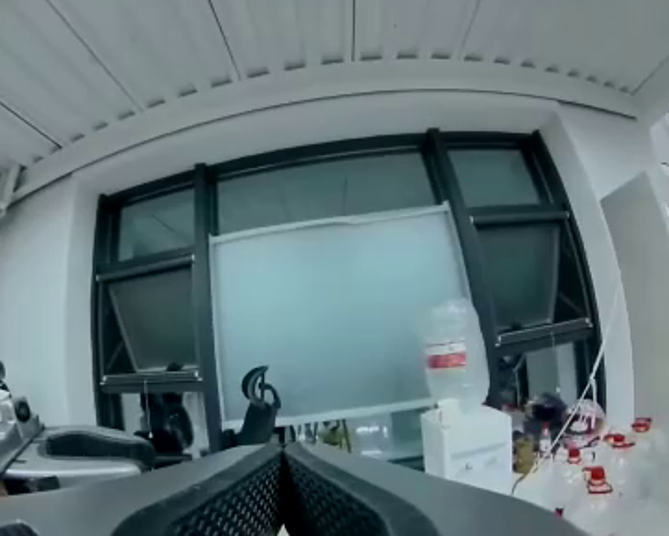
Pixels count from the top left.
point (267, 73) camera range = 61.8 in
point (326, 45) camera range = 57.5 in
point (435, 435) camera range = 39.4 in
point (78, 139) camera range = 59.4 in
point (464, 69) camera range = 64.9 in
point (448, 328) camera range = 42.4 in
